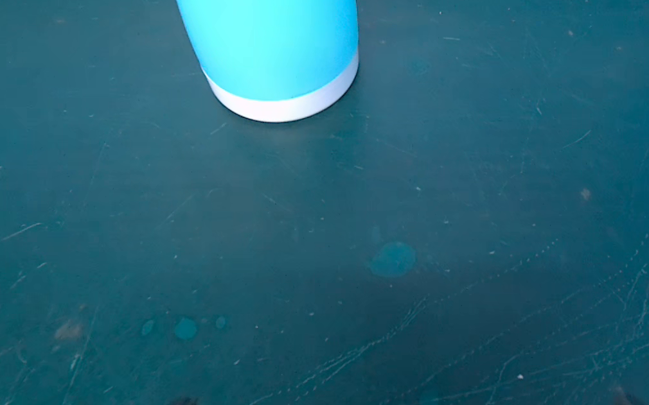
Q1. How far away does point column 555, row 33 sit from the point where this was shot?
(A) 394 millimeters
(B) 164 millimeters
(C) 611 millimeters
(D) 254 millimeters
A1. D

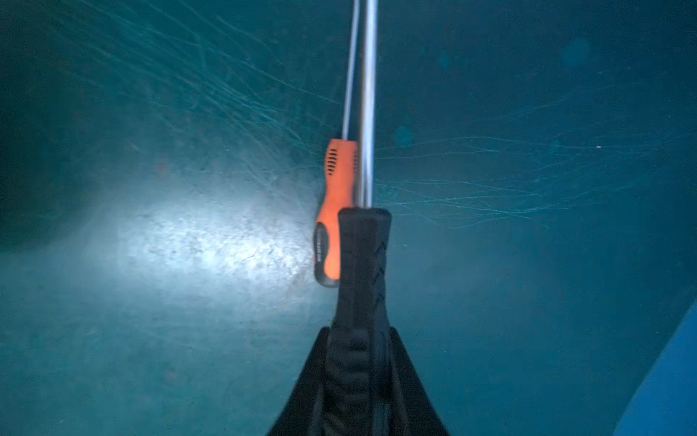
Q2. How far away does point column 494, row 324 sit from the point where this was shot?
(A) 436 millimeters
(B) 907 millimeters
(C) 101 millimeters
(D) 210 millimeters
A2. D

